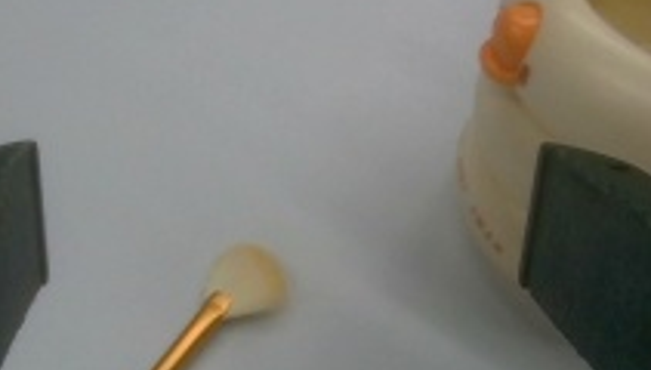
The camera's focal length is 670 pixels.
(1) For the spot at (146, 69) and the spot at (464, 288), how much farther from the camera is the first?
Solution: Approximately 2.2 inches.
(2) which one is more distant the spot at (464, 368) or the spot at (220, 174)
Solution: The spot at (220, 174).
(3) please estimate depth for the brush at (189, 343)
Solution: Approximately 8.3 inches.
